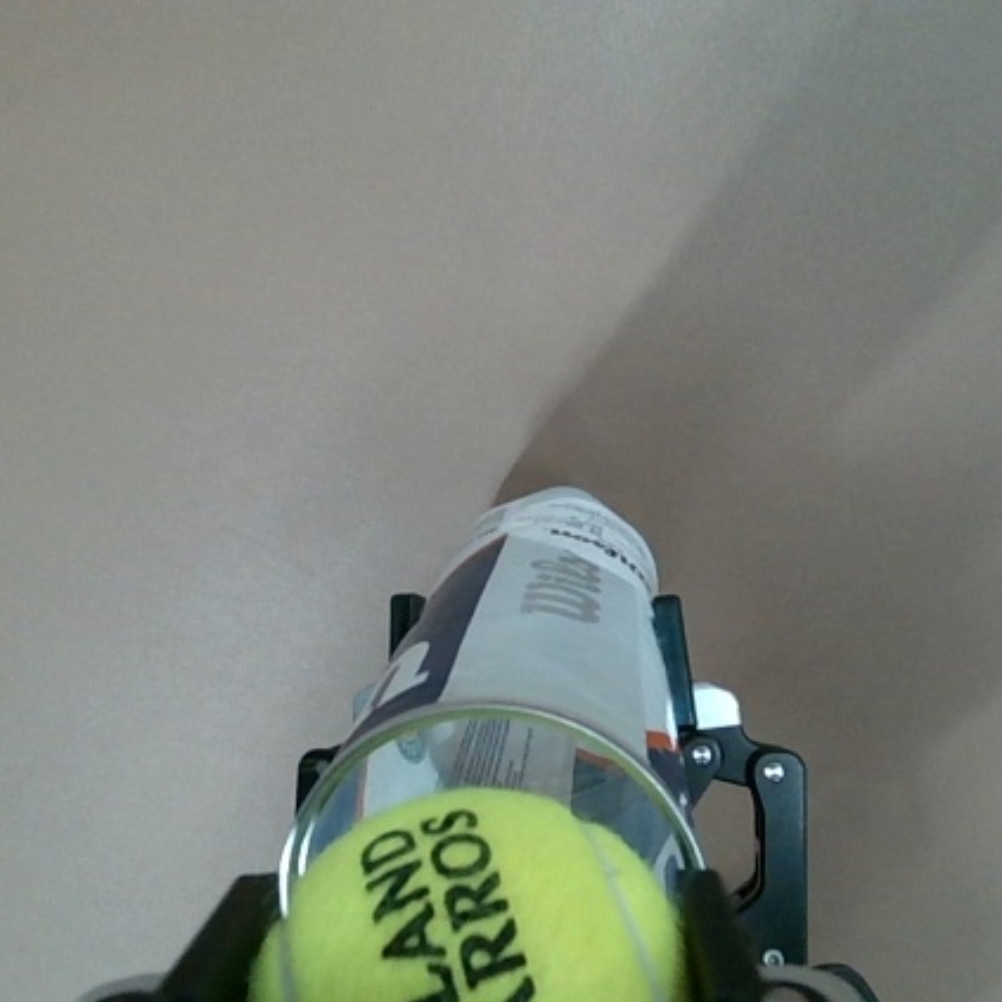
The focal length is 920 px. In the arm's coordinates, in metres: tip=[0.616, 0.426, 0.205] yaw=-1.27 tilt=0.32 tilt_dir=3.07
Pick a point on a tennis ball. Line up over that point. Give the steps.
Tennis ball: pixel (472, 970)
Where the gripper would land: (566, 516)
Gap right in the picture ~ 0.006 m, after correcting for the viewing angle (in raw pixels, the point is left of the landing spot)
Gap up in the picture ~ 0.026 m, after correcting for the viewing angle (in raw pixels, the point is below the landing spot)
Picture right, in the arm's axes = (cos(yaw), sin(yaw)) = (cos(-1.27), sin(-1.27)) = (0.296, -0.955)
Picture up, in the arm's axes = (-sin(yaw), cos(yaw)) = (0.955, 0.296)
Move = gap right * picture right + gap up * picture up = 0.006 * (0.296, -0.955) + 0.026 * (0.955, 0.296) = (0.027, 0.002) m
New position = tip + move = (0.616, 0.426) + (0.027, 0.002) = (0.643, 0.428) m
Length of the move = sqrt(0.027**2 + 0.002**2) = 0.027 m
Lined up before moving (within 0.02 m)? 0.027 >= 0.02, so no
